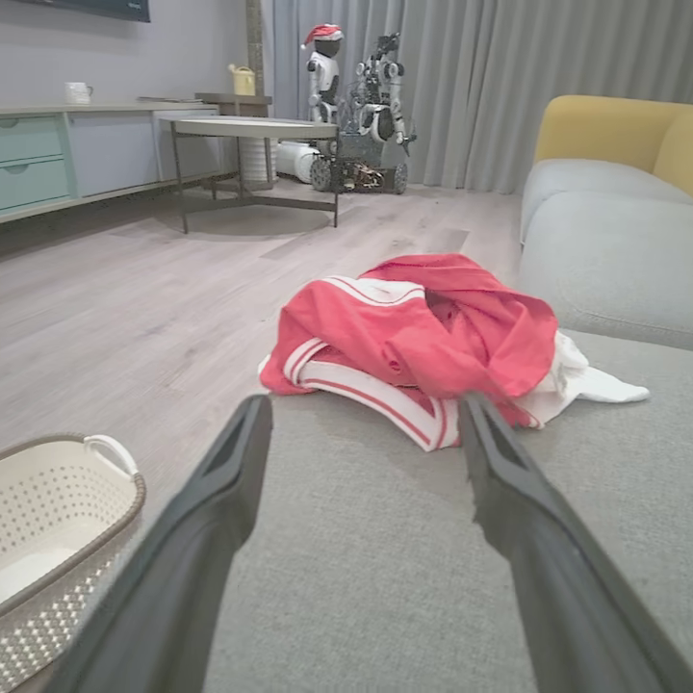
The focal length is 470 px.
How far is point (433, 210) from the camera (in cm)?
290.5
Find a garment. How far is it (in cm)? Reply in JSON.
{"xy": [410, 335], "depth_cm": 31.7}
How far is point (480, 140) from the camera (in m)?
3.551
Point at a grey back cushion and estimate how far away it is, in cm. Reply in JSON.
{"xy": [650, 270], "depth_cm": 75.0}
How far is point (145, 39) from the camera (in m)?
2.434
